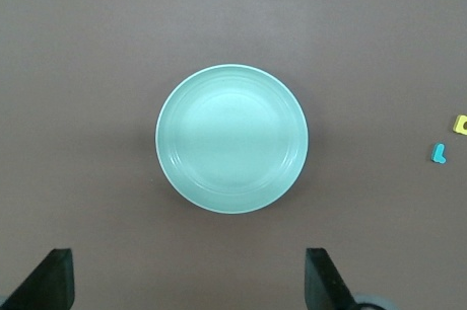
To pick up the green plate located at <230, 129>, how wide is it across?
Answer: 7.7 inches
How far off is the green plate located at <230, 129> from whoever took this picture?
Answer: 20.8 inches
